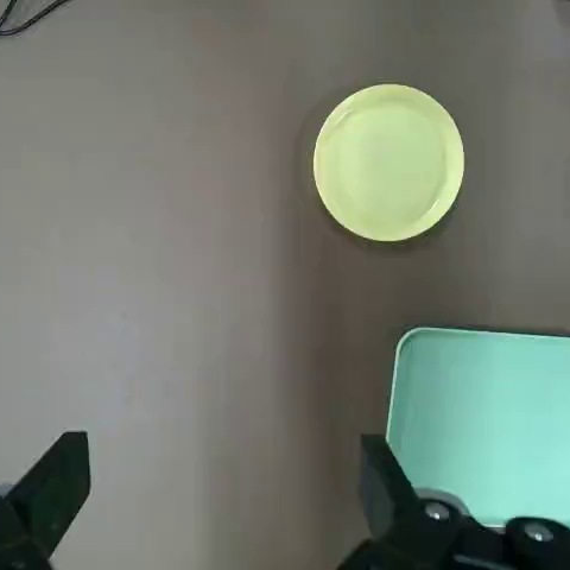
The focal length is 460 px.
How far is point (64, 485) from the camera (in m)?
0.12
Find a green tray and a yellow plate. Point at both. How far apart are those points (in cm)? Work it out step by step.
Green tray: at (508, 422), depth ≈ 61.3 cm
Yellow plate: at (387, 159), depth ≈ 56.8 cm
Gap across the image ≈ 38.2 cm
Depth gap = 61.3 − 56.8 = 4.5 cm
Distance = √(gap across the image² + depth gap²) = √(38.2² + 4.5²) = 38.5 cm
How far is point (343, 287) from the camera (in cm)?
58.5
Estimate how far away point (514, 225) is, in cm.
58.9
